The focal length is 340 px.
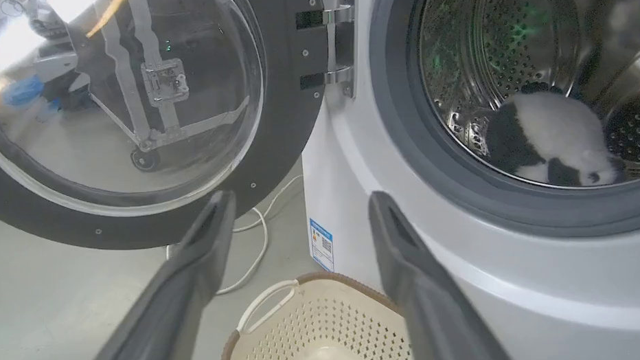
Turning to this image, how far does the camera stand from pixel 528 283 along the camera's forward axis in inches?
14.34

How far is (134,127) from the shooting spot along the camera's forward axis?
0.329 metres

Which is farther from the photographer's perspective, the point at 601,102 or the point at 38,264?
the point at 38,264

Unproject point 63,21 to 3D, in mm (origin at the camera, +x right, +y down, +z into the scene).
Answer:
(-232, -144, 281)

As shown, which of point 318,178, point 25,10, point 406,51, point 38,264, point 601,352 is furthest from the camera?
point 38,264

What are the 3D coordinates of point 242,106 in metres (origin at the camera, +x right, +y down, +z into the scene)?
(-0.081, -0.077, 0.345)

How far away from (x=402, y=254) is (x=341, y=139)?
0.427m

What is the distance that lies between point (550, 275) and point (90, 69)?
49.1 cm

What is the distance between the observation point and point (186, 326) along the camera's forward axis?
69mm

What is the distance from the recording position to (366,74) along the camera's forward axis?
17.46 inches

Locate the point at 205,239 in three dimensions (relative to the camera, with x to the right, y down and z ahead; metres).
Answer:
(-0.031, 0.016, 0.088)

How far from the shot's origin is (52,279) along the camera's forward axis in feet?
2.425

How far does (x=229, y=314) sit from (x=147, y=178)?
1.320 ft

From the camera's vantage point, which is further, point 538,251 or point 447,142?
point 447,142

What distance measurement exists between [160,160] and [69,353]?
1.699ft

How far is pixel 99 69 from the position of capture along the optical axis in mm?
302

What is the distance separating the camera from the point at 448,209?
41.6cm

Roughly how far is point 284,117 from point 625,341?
404mm

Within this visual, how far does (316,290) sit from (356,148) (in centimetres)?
23.3

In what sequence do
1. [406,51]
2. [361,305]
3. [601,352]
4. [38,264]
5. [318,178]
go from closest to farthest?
1. [601,352]
2. [406,51]
3. [361,305]
4. [318,178]
5. [38,264]

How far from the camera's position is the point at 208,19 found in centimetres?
30.3

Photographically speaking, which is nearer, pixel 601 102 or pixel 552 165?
pixel 552 165

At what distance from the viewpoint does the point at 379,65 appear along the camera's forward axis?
1.366ft
